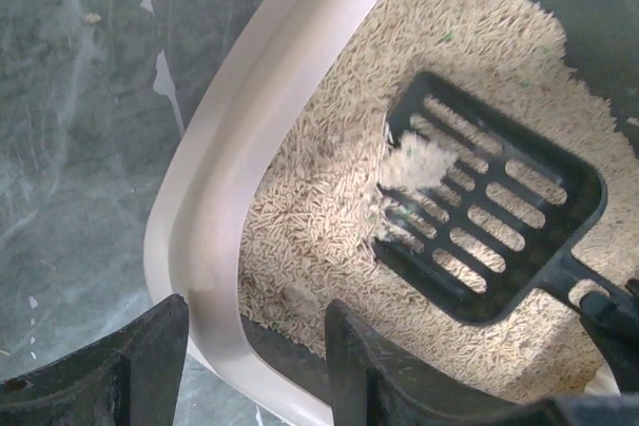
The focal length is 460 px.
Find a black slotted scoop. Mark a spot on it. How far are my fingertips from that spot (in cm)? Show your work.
Where the fingertips would meet: at (255, 304), depth ≈ 14.9 cm
Black slotted scoop: at (487, 231), depth ≈ 26.1 cm
Forward = object depth - fingertip depth = 26.1 - 14.9 = 11.2 cm
Right of the fingertips ≈ 12.9 cm
Down from the fingertips ≈ -2.8 cm
Total distance = sqrt(forward^2 + right^2 + down^2) = sqrt(11.2^2 + 12.9^2 + (-2.8)^2) = 17.3 cm
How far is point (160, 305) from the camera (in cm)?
13.2
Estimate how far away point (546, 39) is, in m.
0.252
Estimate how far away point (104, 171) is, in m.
0.237
